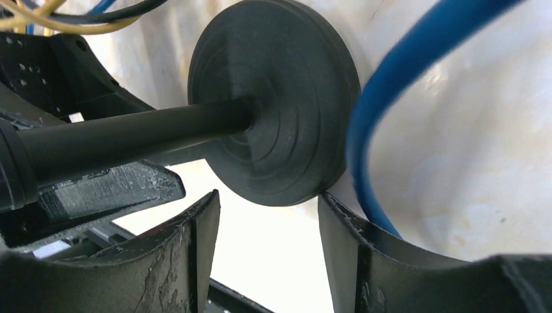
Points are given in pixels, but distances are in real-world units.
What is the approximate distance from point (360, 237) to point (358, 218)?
0.063 feet

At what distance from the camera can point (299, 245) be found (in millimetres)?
172

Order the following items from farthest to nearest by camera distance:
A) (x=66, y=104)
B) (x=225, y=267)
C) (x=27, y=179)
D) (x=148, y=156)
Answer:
(x=225, y=267), (x=66, y=104), (x=148, y=156), (x=27, y=179)

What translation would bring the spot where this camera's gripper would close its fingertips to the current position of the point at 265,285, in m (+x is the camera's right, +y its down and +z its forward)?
(-0.004, 0.072, 0.056)

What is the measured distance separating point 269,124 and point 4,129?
0.095 m

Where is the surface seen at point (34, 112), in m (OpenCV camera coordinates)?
(-0.106, -0.020, 0.121)

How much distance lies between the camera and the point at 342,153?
0.416 feet

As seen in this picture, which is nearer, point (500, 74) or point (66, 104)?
point (500, 74)

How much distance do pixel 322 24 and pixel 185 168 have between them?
15.7cm

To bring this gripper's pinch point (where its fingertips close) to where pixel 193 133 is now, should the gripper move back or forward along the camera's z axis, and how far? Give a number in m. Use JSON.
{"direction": "back", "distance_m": 0.031}

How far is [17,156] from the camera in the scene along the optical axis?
0.073m

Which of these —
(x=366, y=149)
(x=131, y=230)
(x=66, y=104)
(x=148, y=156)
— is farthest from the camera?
(x=131, y=230)

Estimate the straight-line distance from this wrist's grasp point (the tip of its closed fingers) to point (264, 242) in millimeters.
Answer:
56

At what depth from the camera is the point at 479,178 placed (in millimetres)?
105

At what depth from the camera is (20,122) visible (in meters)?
0.113

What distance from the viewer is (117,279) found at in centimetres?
5.1

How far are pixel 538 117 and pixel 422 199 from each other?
48mm

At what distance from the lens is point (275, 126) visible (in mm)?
137

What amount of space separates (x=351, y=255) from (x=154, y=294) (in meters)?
0.056

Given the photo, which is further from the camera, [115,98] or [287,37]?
[115,98]

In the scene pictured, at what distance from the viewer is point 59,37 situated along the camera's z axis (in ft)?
0.578

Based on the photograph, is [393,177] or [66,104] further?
[66,104]

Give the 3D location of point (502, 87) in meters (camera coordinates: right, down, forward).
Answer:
(0.076, -0.024, 0.094)

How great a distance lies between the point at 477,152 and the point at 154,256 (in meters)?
0.113

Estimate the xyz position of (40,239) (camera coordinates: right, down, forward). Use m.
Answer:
(-0.108, 0.037, 0.127)

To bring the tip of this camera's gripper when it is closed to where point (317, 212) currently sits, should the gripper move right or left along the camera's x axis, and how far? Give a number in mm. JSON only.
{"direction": "right", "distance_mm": 27}

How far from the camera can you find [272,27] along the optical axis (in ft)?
0.415
